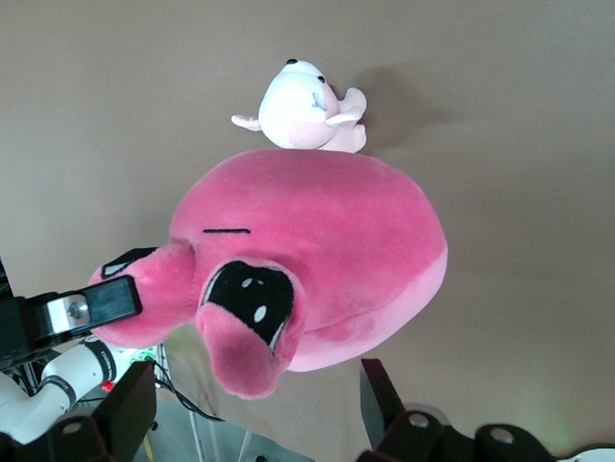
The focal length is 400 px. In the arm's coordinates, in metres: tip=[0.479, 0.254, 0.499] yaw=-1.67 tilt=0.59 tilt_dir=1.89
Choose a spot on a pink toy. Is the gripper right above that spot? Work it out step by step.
Pink toy: at (300, 256)
Spot straight below the gripper: (286, 340)
Gap right in the picture ≈ -0.014 m (measured parallel to the ground, though from here the point appears right of the landing spot)
Gap up in the picture ≈ 0.023 m
Picture right, in the arm's axes = (cos(yaw), sin(yaw)) = (cos(-1.67), sin(-1.67)) = (-0.099, -0.995)
Picture up, in the arm's axes = (-sin(yaw), cos(yaw)) = (0.995, -0.099)
Move = gap right × picture right + gap up × picture up = -0.014 × (-0.099, -0.995) + 0.023 × (0.995, -0.099) = (0.024, 0.012) m
Target = tip + move = (0.479, 0.254) + (0.024, 0.012) = (0.503, 0.266) m
Length of the move = √(0.024² + 0.012²) = 0.027 m
Lined up (within 0.02 m)? 0.027 ≥ 0.02, so no
